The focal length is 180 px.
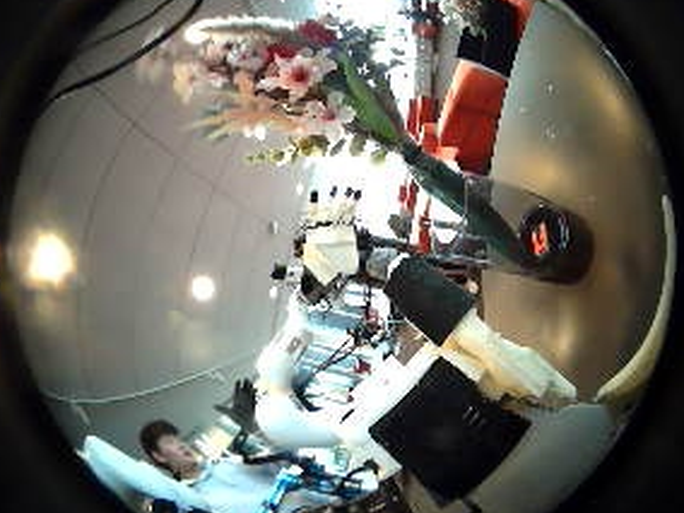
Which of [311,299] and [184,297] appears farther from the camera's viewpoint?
[184,297]

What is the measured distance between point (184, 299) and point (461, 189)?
226.8cm

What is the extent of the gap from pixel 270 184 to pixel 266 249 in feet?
3.43

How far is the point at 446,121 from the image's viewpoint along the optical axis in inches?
44.04

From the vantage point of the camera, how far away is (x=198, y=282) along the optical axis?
1661mm

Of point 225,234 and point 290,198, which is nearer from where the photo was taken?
point 225,234

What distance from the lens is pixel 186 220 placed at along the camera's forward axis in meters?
1.41

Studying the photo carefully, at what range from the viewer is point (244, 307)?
249.2cm

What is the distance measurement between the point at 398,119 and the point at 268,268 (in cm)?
313.4

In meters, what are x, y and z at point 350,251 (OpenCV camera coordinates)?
(0.016, -0.009, 0.347)

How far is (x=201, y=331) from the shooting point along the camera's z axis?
1723 millimetres

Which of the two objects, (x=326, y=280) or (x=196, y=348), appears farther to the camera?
(x=196, y=348)

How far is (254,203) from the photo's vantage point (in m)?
2.35

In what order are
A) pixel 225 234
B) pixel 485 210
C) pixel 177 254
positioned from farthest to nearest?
pixel 225 234
pixel 177 254
pixel 485 210

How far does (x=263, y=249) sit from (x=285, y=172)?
55.25 inches

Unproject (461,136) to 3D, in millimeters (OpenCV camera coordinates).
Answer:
(1030, -1023, 1190)

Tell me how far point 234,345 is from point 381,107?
123.15 inches

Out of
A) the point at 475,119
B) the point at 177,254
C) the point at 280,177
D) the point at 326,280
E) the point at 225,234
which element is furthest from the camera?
the point at 280,177

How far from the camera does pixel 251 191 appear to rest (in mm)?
2249

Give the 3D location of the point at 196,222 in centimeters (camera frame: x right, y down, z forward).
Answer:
(-148.5, -33.0, 152.1)

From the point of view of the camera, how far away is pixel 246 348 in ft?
8.60

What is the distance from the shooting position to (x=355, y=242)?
1.150 ft

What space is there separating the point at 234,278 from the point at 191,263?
28.80 inches
